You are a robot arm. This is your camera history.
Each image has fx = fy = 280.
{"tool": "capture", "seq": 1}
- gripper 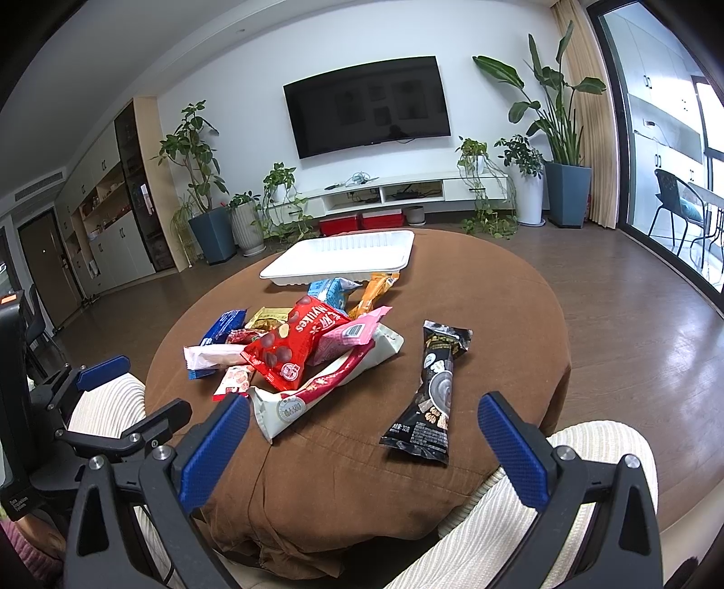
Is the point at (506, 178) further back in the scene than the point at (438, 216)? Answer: Nope.
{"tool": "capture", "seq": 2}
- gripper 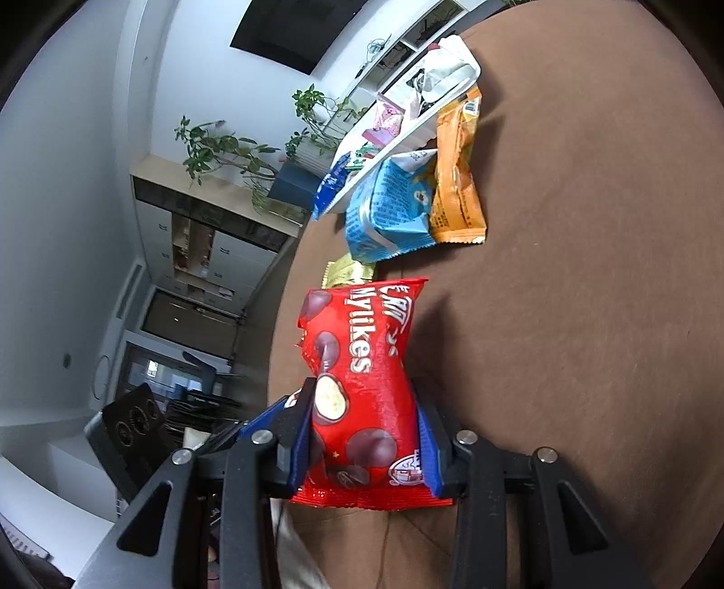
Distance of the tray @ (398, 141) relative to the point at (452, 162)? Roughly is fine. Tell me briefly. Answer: Estimated: 0.1 meters.
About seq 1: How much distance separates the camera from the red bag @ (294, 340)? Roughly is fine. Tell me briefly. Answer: The depth is 0.3 meters.
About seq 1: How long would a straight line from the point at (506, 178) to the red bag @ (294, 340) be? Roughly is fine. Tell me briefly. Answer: That's roughly 2.6 meters.
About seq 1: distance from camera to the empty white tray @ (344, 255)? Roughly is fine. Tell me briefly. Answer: 0.6 meters from the camera.
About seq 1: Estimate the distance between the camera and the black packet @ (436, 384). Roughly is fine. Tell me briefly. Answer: The black packet @ (436, 384) sits about 0.2 meters away.
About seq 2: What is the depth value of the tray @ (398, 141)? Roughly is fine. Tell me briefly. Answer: I'd say 0.2 meters.
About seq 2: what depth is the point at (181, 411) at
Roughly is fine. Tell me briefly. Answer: I'd say 2.4 meters.
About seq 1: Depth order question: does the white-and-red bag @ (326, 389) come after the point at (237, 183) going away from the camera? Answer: Nope.
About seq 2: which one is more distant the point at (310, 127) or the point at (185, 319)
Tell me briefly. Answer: That's the point at (185, 319).
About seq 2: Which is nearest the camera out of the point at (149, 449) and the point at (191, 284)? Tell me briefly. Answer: The point at (149, 449) sits closer.
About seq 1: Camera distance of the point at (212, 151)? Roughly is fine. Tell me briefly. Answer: Roughly 2.1 meters.
